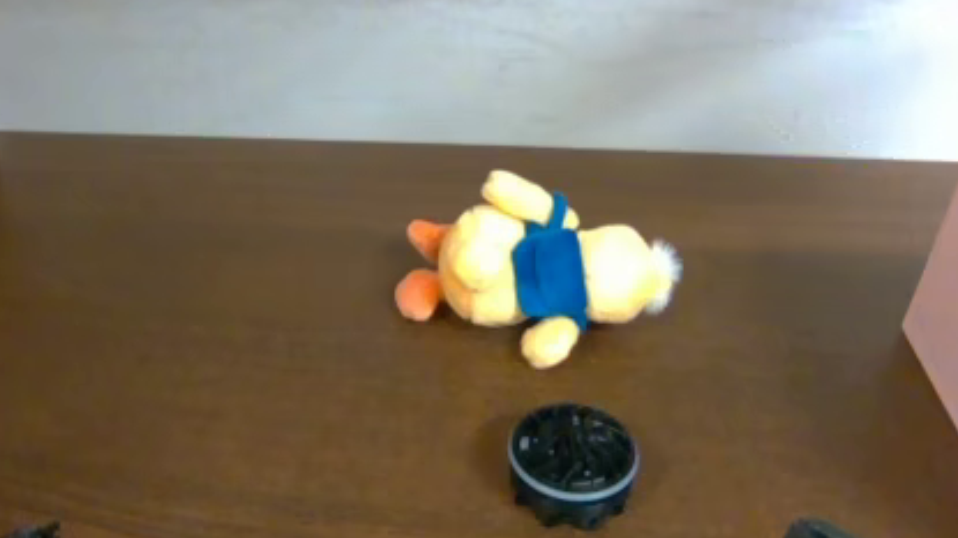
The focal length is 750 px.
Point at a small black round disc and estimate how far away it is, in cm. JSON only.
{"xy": [571, 446], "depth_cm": 30.6}
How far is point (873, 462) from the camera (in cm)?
31.9
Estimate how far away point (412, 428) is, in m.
0.349
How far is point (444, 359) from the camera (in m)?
0.389
